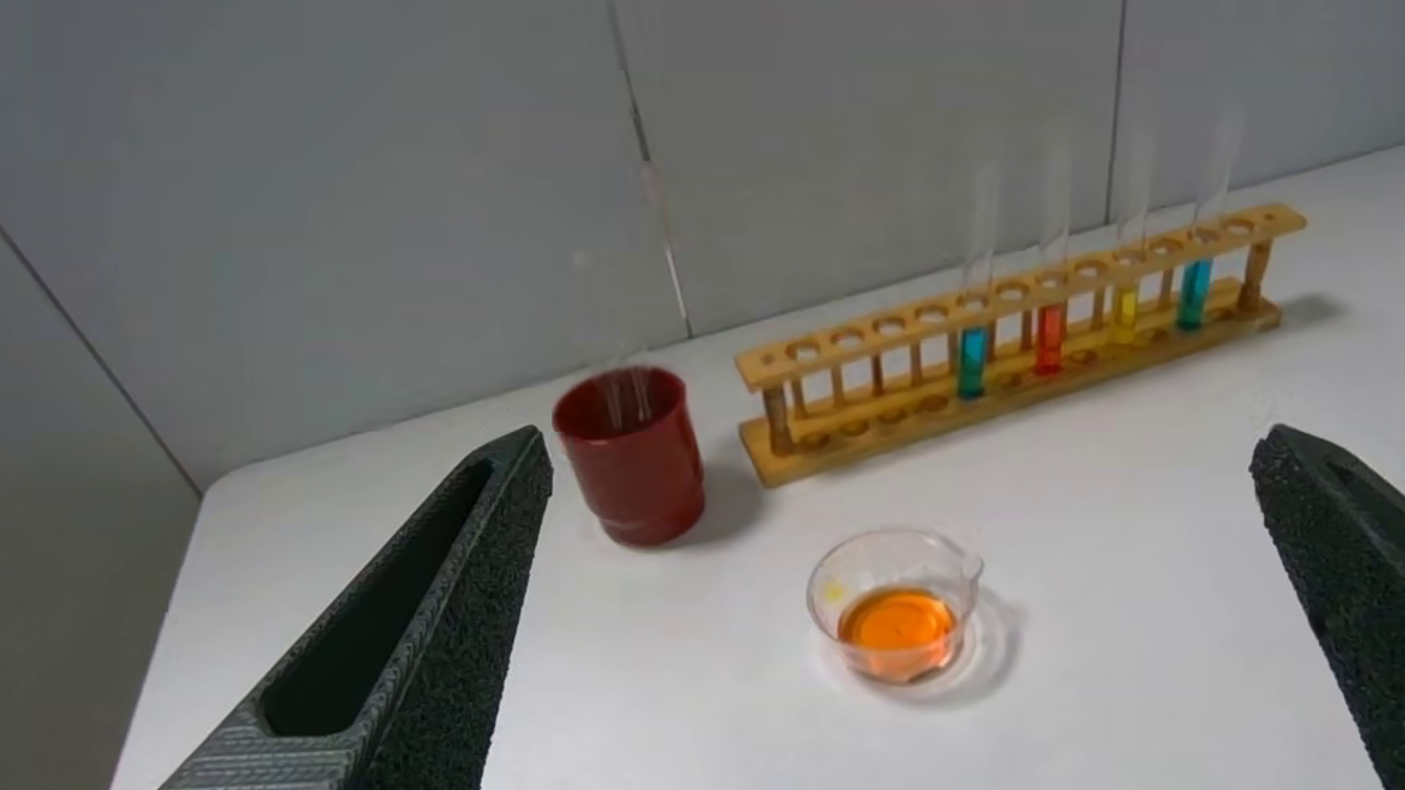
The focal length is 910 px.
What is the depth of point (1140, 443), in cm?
58.5
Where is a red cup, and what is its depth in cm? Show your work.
Location: (628, 443)
Opposite edges: (611, 371), (649, 544)
Span in pixels = √((649 - 611)² + (544 - 371)²) = 177 px
Real span ≈ 11.1 cm
Distance from the camera = focal length · real span / span in pixels = 910 · 11.1 / 177 = 57.1 cm
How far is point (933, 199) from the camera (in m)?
0.764
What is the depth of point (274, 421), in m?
0.705
